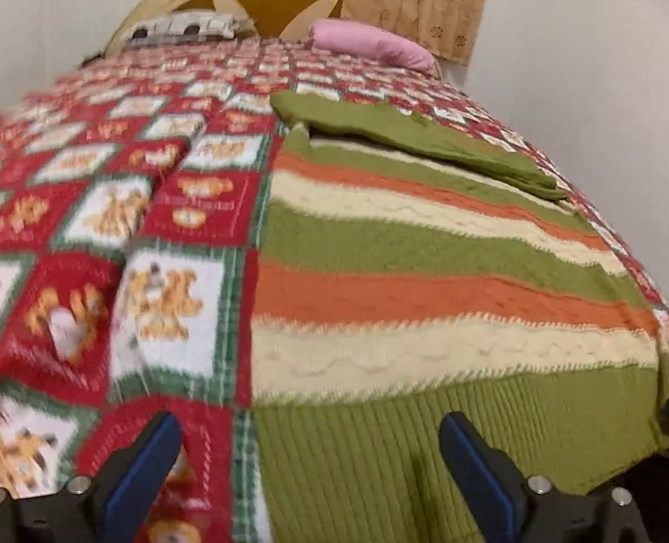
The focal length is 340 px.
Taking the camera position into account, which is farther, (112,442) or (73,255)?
(73,255)

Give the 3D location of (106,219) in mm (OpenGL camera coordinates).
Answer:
(-165, 45, -205)

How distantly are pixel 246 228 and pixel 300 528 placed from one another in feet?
0.574

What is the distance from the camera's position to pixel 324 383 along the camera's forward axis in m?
0.144

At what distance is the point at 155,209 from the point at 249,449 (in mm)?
174

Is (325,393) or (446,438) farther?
(325,393)

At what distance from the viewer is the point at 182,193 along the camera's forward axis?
228mm

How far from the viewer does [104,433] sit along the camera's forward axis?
109 mm

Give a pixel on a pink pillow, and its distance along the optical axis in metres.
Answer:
[372,44], 1.124 metres

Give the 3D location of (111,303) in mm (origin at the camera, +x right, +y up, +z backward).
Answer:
(-132, -15, -168)

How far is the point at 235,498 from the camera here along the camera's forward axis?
0.101 meters

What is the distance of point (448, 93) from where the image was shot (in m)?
0.998

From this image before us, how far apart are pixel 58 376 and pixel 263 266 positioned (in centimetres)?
13.1

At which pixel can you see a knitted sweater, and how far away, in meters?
[426,288], 0.198 meters

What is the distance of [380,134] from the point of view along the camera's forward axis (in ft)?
1.132

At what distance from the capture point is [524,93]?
68.96 inches

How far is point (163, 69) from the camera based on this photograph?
63.8cm

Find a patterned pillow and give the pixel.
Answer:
(186,25)

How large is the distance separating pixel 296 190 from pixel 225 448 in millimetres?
179

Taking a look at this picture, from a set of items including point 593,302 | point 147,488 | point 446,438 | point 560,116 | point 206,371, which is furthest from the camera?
point 560,116
